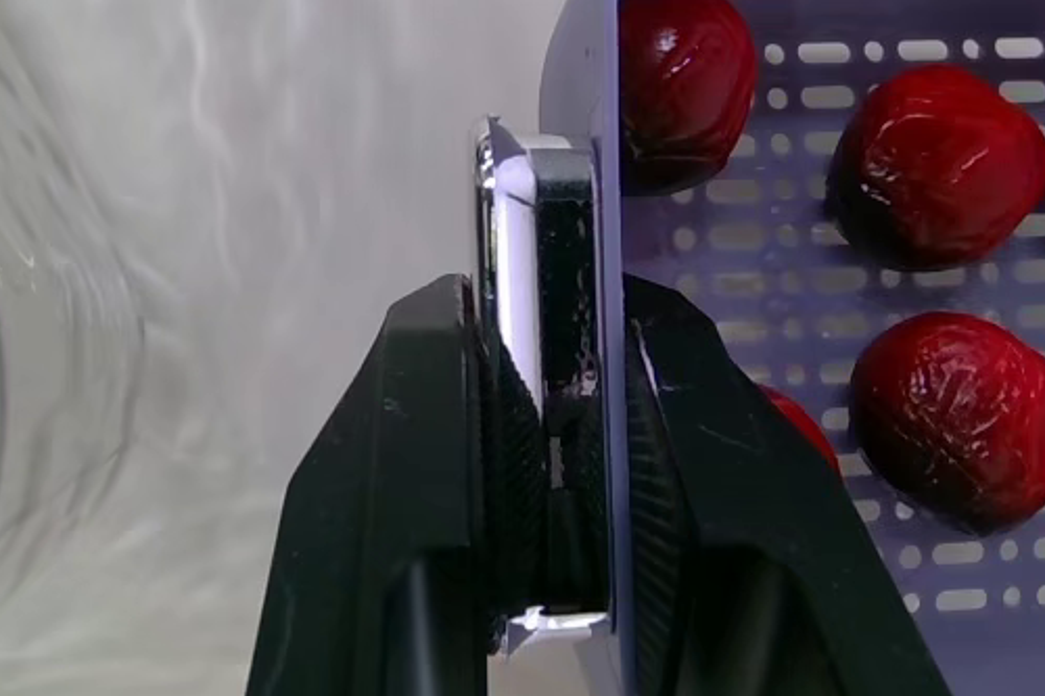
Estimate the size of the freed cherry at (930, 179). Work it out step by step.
Physical size ≈ 2.9 cm
Opposite edges: (874, 255), (995, 93)
Size in pixels = √((995 − 874)² + (255 − 93)²) = 202 px
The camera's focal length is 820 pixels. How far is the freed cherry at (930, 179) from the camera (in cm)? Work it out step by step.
Distance from the camera = focal length × physical size ÷ size in pixels = 820 × 2.9 ÷ 202 = 11.8 cm
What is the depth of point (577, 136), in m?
0.08
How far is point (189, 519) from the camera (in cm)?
14.2
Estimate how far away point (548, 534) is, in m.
0.07
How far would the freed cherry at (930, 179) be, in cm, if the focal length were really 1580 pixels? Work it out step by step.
Distance from the camera = focal length × physical size ÷ size in pixels = 1580 × 2.9 ÷ 202 = 22.7 cm
